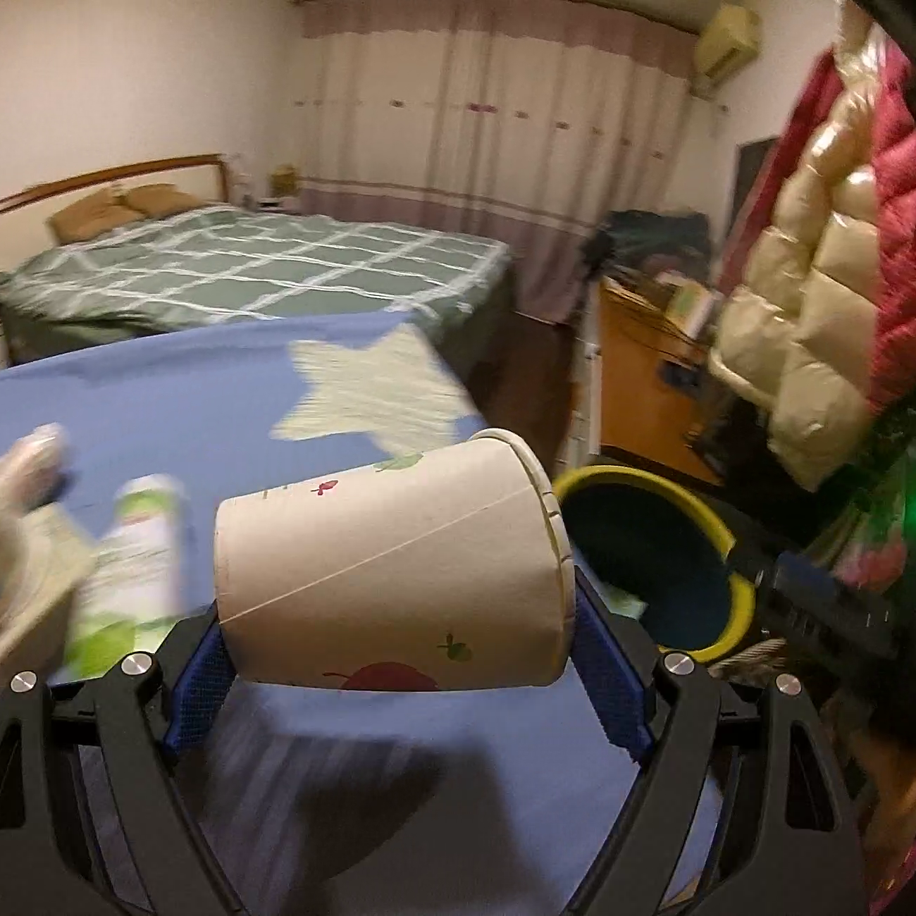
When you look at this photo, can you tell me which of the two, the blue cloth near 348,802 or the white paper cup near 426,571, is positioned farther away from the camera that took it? blue cloth
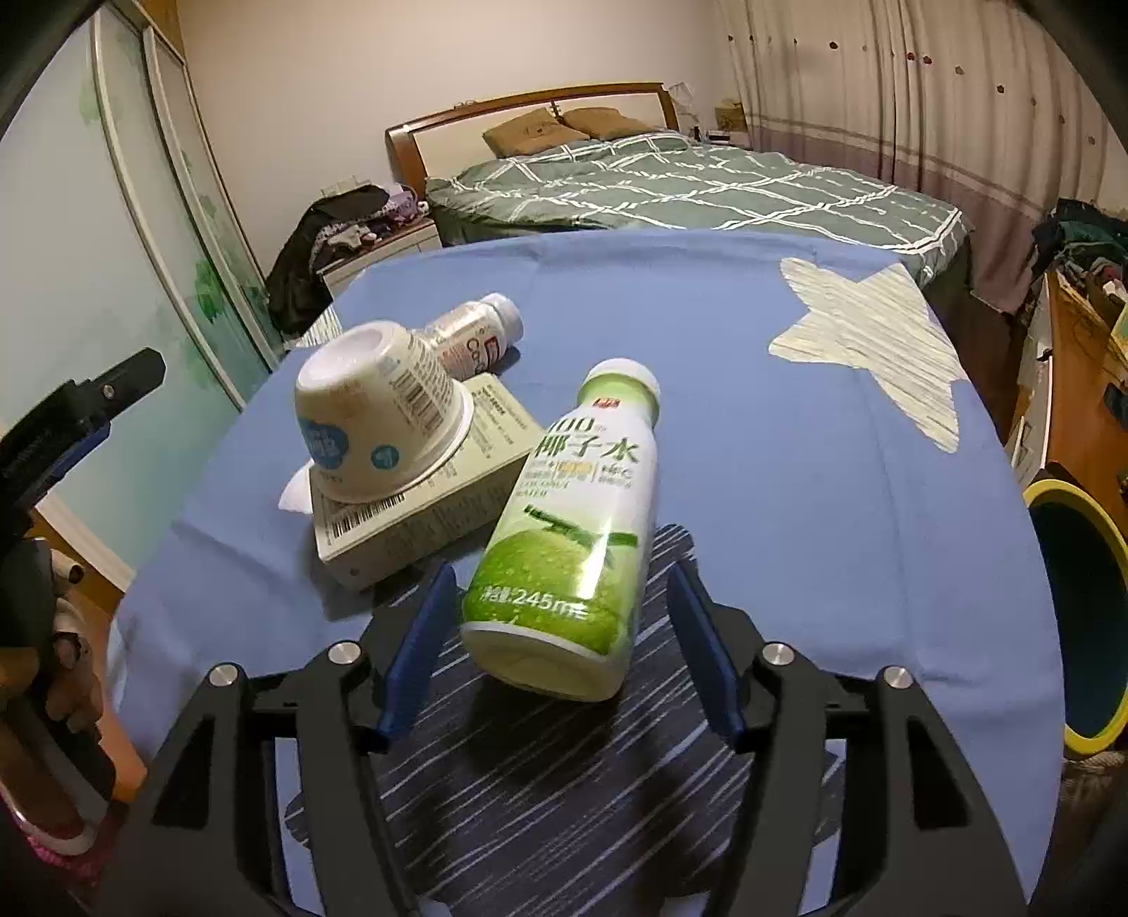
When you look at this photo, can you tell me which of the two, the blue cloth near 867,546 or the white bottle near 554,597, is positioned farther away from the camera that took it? blue cloth
